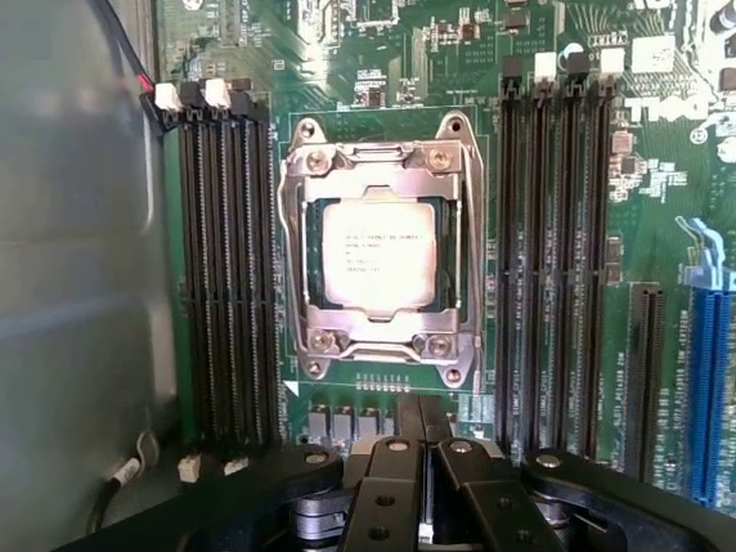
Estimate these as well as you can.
Relative to the camera, is the surface at (317, 479) nearer than the surface at (257, 268)? Yes.
Depth of the metal-framed socket near (382, 247) from the viewer in inches? Approximately 7.5in.
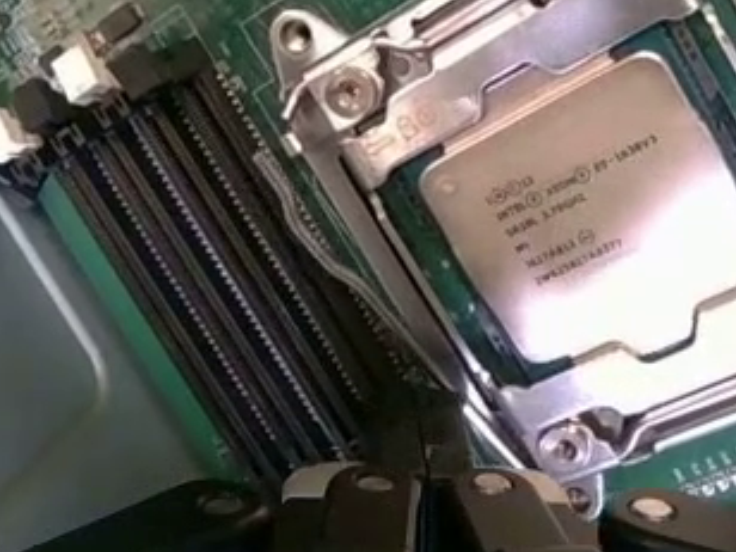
Relative to the camera, is the surface at (106, 409) nearer than the cpu near (591, 223)? No.
Depth of the socket near (366, 103) from the viewer in inches? Approximately 5.9in.
